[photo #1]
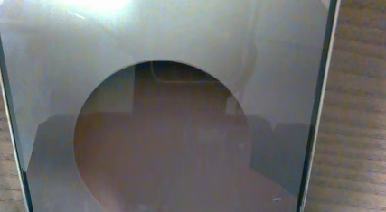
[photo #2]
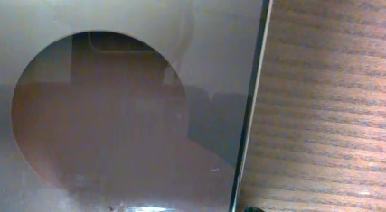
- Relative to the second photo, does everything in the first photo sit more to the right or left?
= right
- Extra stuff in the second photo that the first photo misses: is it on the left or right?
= right
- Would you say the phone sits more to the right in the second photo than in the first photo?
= no
